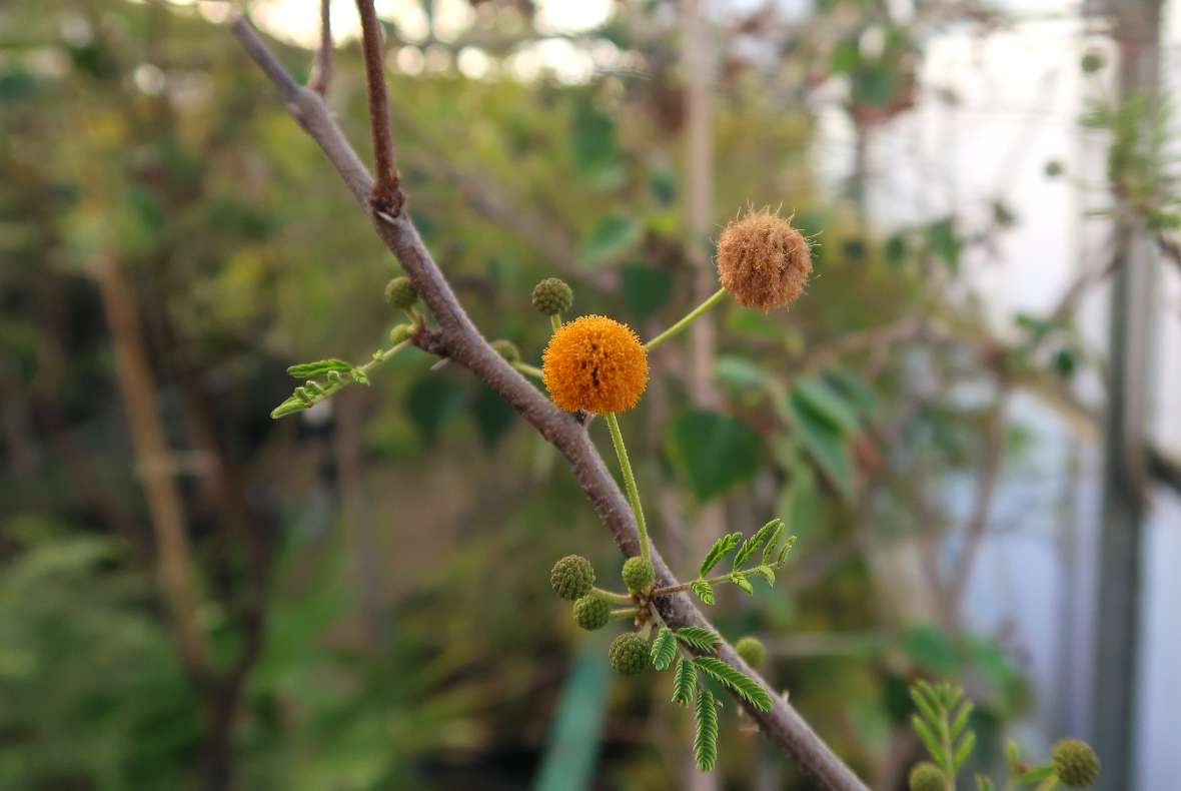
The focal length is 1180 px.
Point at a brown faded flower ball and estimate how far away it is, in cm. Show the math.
Pixel: (763, 260)
Opposite edges: (740, 219), (788, 304)
Size in the image = sqrt((788 - 740)^2 + (304 - 219)^2) = 98 px
Physical size ≈ 1.1 cm
Depth = focal length * physical size / size in the image = 1180 * 1.1 / 98 = 13.2 cm
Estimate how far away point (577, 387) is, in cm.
12.2
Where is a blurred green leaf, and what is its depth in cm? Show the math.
Pixel: (713, 452)
Opposite edges: (669, 431), (755, 472)
Size in the image = sqrt((755 - 669)^2 + (472 - 431)^2) = 95 px
Physical size ≈ 2.2 cm
Depth = focal length * physical size / size in the image = 1180 * 2.2 / 95 = 27.3 cm
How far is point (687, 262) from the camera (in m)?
0.357
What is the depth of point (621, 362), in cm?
12.3
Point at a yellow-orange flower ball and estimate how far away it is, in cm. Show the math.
Pixel: (596, 365)
Opposite edges: (541, 359), (648, 372)
Size in the image = sqrt((648 - 541)^2 + (372 - 359)^2) = 108 px
Physical size ≈ 1.1 cm
Depth = focal length * physical size / size in the image = 1180 * 1.1 / 108 = 12.0 cm
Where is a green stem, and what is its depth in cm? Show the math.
Pixel: (630, 484)
Opposite edges: (610, 412), (650, 562)
Size in the image = sqrt((650 - 610)^2 + (562 - 412)^2) = 155 px
Physical size ≈ 1.6 cm
Depth = focal length * physical size / size in the image = 1180 * 1.6 / 155 = 12.2 cm
